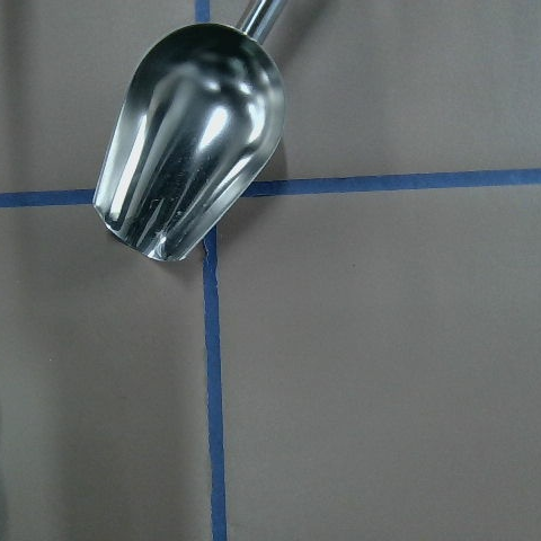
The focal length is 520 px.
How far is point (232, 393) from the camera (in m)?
0.352
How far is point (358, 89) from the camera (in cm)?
34.5
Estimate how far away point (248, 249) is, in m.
0.351
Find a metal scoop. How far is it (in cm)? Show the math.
Location: (188, 142)
Opposite edges: (155, 259), (232, 27)
Apparent span = sqrt((232 - 155)^2 + (259 - 27)^2) = 244 px
Physical span ≈ 15.0 cm
Distance = focal length * physical span / apparent span = 520 * 15.0 / 244 = 32.0 cm
